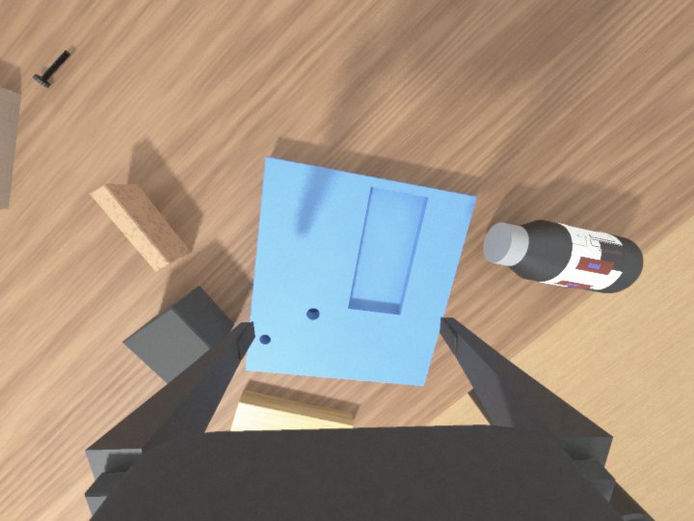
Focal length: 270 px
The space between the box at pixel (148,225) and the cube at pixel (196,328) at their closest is 2.3 cm.
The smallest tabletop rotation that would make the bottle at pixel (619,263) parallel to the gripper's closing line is 13 deg.
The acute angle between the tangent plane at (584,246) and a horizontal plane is 28 deg.
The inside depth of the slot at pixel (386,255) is 0.7 cm.
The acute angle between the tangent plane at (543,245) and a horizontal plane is 32 deg.
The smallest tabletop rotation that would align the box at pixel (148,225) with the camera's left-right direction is 60 deg.
